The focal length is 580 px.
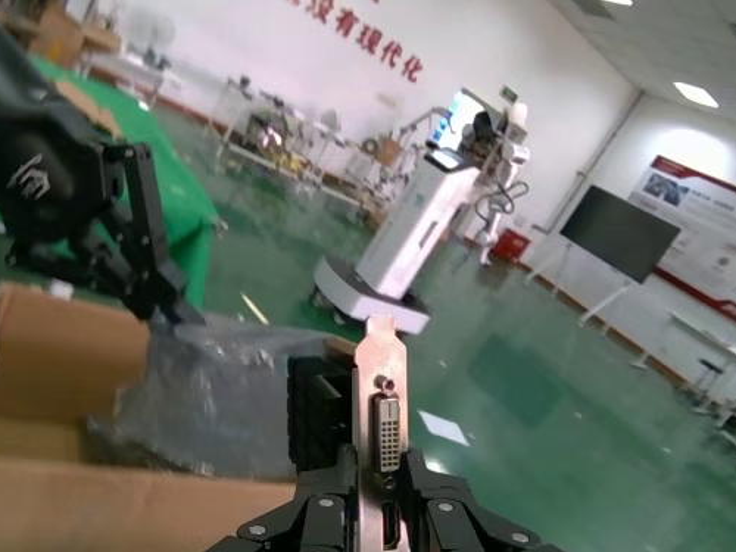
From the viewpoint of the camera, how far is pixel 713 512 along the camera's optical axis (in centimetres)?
385.7

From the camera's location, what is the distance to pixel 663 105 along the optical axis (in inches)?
277.62

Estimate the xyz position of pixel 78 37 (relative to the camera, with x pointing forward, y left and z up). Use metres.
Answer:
(4.512, 2.359, 1.944)

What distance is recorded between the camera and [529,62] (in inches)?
276.62

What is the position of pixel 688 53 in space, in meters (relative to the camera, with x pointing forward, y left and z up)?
(6.006, -3.355, 2.332)

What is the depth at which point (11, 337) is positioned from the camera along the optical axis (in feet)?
1.928

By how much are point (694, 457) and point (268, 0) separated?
5756 millimetres

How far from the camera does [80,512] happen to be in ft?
1.429

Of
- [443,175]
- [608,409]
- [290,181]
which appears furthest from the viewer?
[290,181]

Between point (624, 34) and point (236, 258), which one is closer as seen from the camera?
point (236, 258)

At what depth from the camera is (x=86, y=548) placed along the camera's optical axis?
456 mm

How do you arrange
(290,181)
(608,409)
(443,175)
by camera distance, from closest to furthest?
(443,175)
(608,409)
(290,181)

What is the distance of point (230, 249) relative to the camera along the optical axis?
358.7 centimetres

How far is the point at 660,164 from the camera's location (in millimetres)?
6878

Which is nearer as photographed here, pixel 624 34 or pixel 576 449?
pixel 576 449

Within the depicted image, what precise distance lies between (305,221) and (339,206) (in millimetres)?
1227

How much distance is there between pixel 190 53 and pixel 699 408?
20.784ft

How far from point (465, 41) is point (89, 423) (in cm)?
685.4

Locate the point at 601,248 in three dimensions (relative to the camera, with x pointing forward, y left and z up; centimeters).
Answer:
(664.6, -265.8, 32.3)

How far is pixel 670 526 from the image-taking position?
3294 mm

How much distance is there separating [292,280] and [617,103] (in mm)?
5888

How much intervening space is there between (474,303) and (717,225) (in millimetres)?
2979

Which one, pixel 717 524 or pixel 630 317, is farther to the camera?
pixel 630 317
